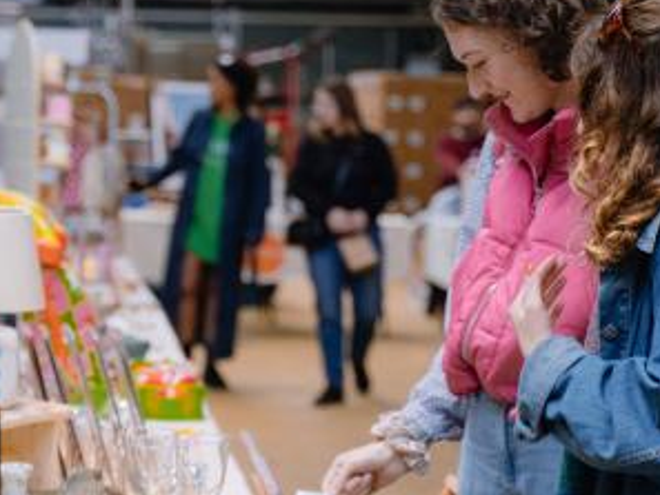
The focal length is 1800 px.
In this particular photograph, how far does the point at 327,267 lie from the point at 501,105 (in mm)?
6307

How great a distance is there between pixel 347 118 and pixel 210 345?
1322 mm

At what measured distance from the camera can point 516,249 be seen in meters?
2.58

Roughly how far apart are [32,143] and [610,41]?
11.2 ft

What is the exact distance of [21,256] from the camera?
2.83 metres

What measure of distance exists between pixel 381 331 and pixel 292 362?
65.5 inches

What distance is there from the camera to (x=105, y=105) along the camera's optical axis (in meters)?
7.92

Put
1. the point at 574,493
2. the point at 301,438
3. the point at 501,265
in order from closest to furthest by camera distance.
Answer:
the point at 574,493, the point at 501,265, the point at 301,438

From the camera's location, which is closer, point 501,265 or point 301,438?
point 501,265

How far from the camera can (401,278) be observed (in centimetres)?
1411

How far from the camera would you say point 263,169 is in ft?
29.2

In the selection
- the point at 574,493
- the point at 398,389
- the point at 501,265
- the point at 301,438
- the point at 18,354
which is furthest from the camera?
the point at 398,389

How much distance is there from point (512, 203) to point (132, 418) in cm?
111

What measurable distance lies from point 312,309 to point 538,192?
10882 mm

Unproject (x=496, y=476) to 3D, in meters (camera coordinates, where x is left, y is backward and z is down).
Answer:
(-0.23, -2.53, 0.32)

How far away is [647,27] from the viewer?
2014 millimetres

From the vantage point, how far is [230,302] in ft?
29.2

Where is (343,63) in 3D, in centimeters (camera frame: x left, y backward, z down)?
(-14, -1968, -200)

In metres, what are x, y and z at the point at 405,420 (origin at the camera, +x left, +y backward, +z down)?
(-0.12, -2.77, 0.27)

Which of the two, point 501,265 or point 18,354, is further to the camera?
point 18,354

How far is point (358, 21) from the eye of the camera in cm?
1891

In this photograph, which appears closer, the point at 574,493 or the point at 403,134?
the point at 574,493

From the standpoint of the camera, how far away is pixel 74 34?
10019 millimetres
